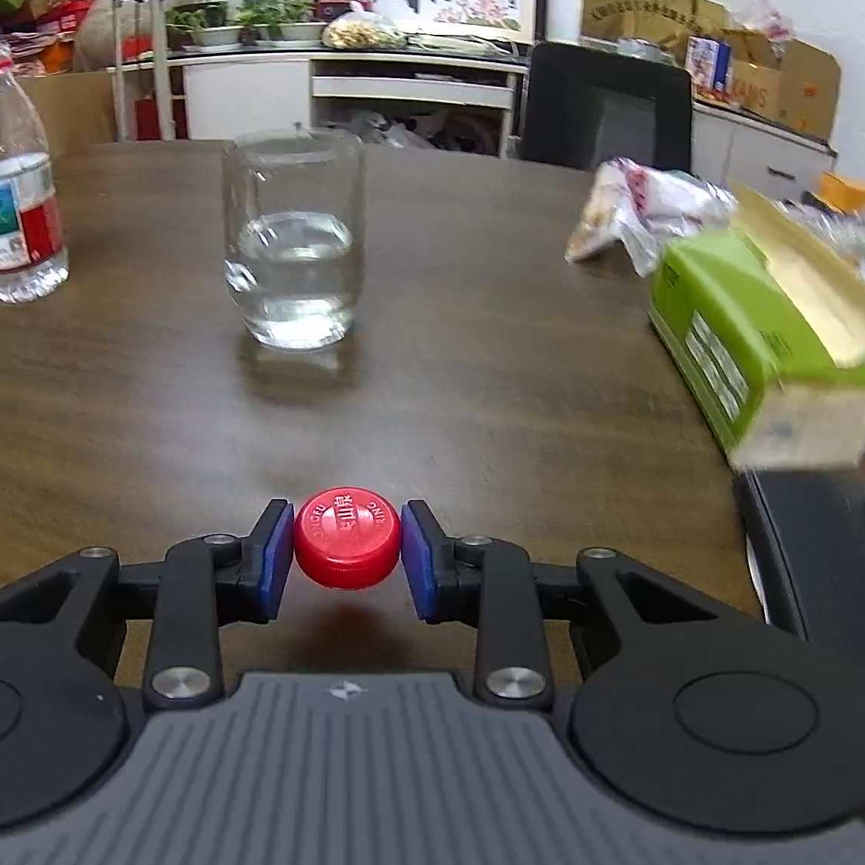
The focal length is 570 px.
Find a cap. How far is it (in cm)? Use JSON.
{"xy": [346, 537], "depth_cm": 12.2}
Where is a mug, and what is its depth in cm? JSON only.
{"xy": [295, 239], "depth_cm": 23.6}
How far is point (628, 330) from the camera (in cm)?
29.2
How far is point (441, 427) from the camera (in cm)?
22.9
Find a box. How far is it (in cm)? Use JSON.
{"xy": [756, 346], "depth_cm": 18.9}
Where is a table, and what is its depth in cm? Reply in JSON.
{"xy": [66, 406], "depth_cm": 23.5}
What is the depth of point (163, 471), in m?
0.206
